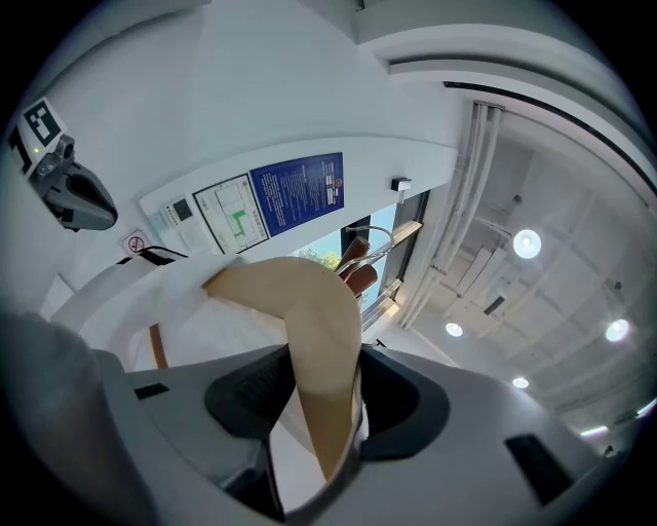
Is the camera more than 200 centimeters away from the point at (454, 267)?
yes
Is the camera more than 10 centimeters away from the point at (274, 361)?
no
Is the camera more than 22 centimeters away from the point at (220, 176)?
yes
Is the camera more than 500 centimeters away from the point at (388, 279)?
no
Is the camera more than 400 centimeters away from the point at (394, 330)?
yes
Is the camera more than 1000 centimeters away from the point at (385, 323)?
no
